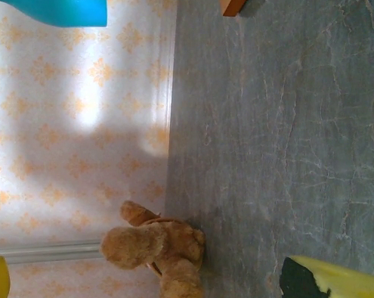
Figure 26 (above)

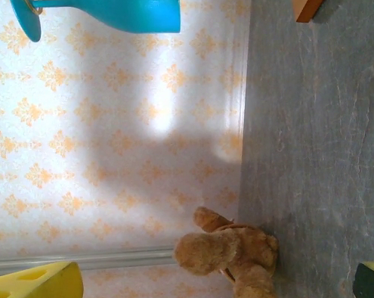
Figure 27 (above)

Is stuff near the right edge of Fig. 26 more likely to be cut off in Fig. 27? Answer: yes
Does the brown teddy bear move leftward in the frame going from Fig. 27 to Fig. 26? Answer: yes
